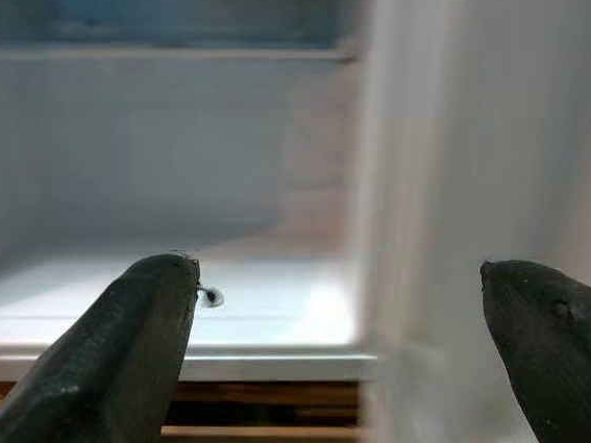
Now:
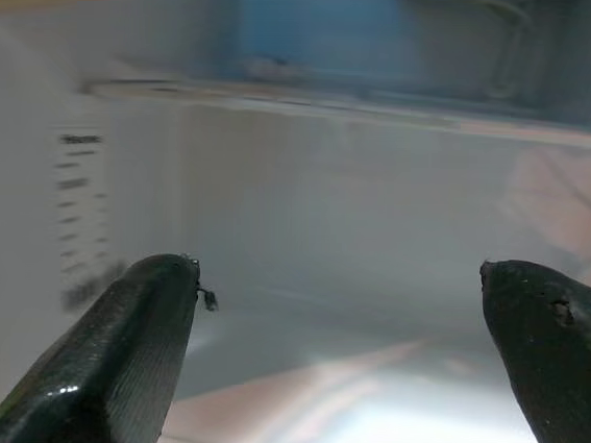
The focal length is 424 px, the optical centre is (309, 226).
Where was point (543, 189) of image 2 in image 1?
[301, 99]
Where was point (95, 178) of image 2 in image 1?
out of view
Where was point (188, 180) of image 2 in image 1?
[20, 131]
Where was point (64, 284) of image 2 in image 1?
out of view
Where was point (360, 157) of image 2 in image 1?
[160, 93]
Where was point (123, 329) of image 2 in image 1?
on the gripper
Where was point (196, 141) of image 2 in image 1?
[19, 96]
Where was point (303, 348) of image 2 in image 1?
[141, 250]
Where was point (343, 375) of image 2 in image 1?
hidden
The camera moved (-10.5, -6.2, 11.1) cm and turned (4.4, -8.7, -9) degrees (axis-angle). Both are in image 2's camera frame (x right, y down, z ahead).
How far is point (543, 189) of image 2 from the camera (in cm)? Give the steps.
Same point in image 1: (301, 99)
Lens distortion: small
Without the rotation = (301, 99) rotated by (-4.4, 8.7, 9) degrees = (382, 138)
Parallax in x = 382 - 543 = -161 px
Pixels from centre = 382 - 309 = 73 px
Depth = (focal length · move right - pixels from centre · move ahead) / parallax = (424 · (-10.5) - 73 · 11.1) / (-161) = (-4452 - 810.3) / (-161) = -5262.3 / (-161) = 32.7 cm
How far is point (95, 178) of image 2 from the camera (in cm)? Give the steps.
Same point in image 1: out of view, so can't triangulate
Estimated depth ≈ 26.8 cm
